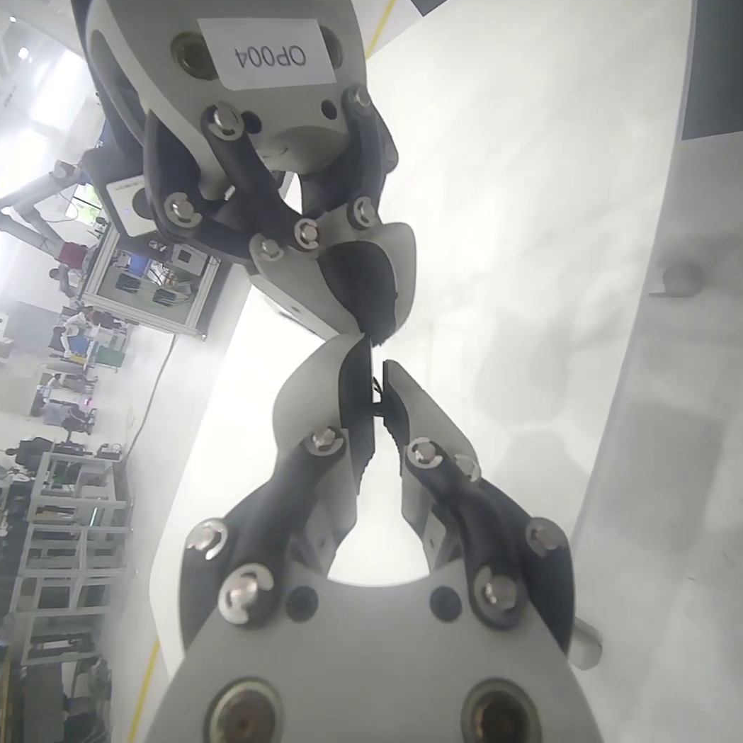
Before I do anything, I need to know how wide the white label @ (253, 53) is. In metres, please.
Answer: Best guess: 0.019 m.
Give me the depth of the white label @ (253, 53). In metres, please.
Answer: 0.085 m.
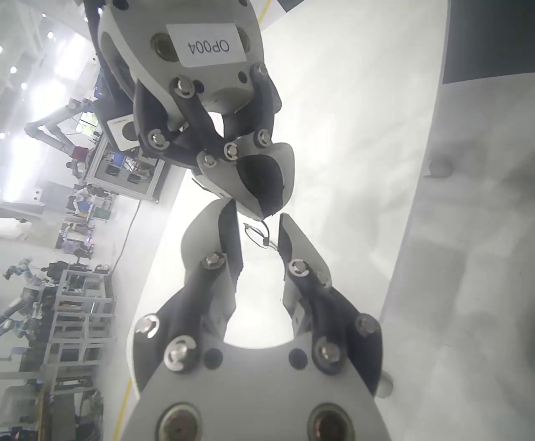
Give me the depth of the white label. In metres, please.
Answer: 0.090 m.
